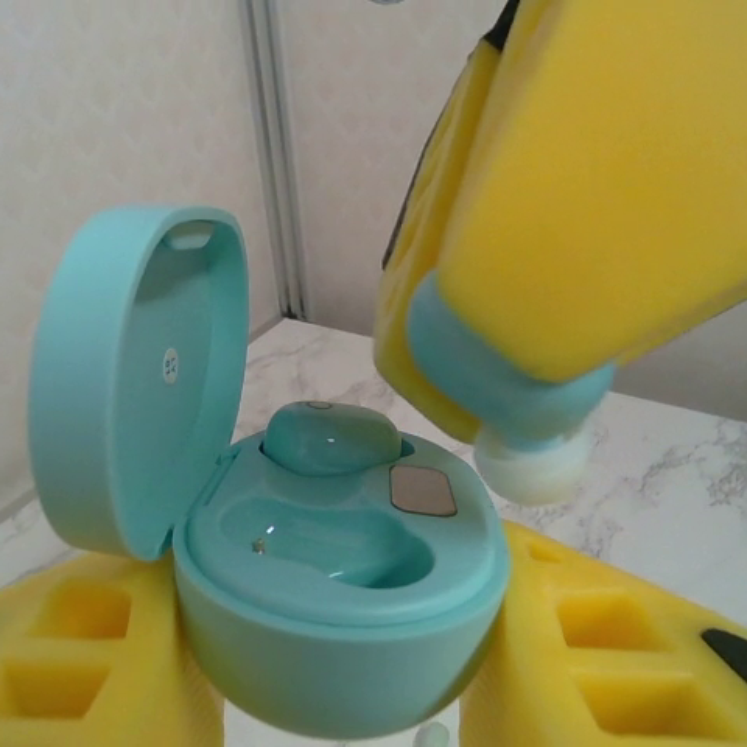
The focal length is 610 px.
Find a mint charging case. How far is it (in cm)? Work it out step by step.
Pixel: (336, 599)
Opposite edges: (55, 279), (451, 699)
Size in the image = sqrt((451 - 55)^2 + (699 - 279)^2) = 577 px
True size: about 5.7 cm
Depth = focal length * true size / size in the image = 610 * 5.7 / 577 = 6.0 cm
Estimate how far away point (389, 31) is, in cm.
68.5
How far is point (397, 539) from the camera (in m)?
0.073
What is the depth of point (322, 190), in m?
0.837
